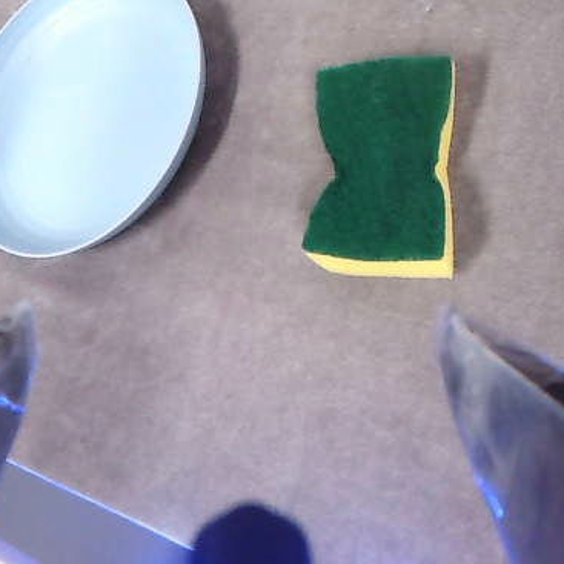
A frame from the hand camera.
### Suppose the sponge stays put and the gripper edges left from the camera's view. Does the gap between them shrink?
No

### To extend this photo's scene beyond the gripper, continuing away from the sponge, should I add canvas on the left or right edge?
Left

